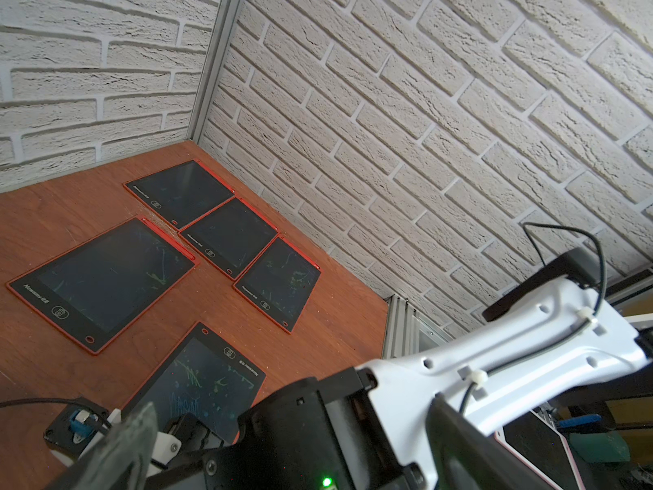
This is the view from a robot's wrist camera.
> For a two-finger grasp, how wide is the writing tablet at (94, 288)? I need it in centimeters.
The writing tablet at (94, 288): about 14.4 centimeters.
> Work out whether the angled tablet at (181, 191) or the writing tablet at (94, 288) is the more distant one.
The angled tablet is farther.
